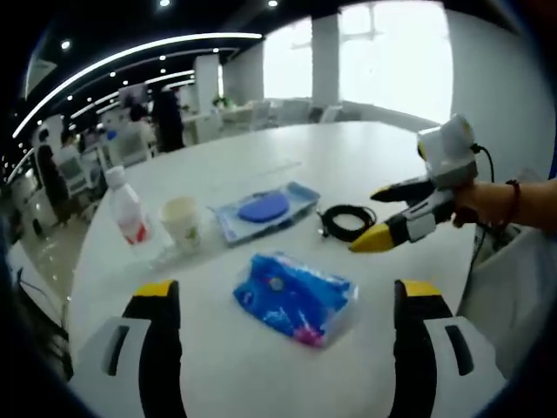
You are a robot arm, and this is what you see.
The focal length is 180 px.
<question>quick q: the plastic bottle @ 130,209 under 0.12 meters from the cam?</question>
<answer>Nope</answer>
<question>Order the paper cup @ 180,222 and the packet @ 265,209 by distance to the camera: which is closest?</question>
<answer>paper cup</answer>
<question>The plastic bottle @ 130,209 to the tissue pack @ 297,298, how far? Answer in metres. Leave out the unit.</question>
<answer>0.251</answer>
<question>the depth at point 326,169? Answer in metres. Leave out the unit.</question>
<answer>0.566</answer>
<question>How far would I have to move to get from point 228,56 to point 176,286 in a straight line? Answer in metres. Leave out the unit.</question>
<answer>6.839</answer>
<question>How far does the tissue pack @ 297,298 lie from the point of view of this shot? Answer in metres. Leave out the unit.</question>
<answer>0.193</answer>
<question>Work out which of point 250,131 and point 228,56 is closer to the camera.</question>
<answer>point 250,131</answer>
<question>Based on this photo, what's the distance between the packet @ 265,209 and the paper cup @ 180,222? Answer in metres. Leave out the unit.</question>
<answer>0.174</answer>
